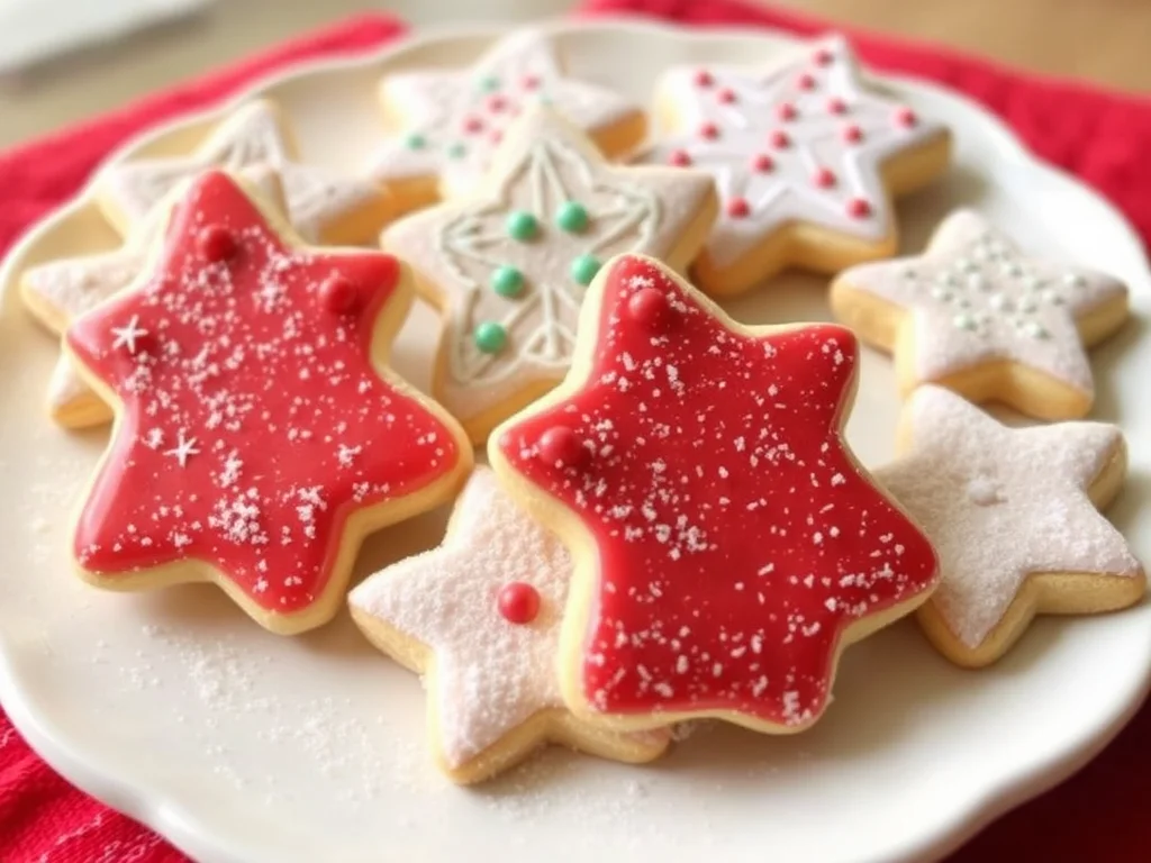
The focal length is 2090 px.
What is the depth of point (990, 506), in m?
0.388
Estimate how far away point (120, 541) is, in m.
0.377
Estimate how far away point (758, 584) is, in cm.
36.2
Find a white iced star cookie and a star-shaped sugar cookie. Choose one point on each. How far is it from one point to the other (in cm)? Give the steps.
White iced star cookie: pixel (536, 259), depth ~ 42.0 cm
Star-shaped sugar cookie: pixel (706, 511), depth ~ 36.6 cm
Difference in the image plane ~ 5.8 cm
Depth difference = 42.0 - 36.6 = 5.4 cm
Total distance = sqrt(difference in the image plane**2 + depth difference**2) = sqrt(5.8**2 + 5.4**2) = 7.9 cm
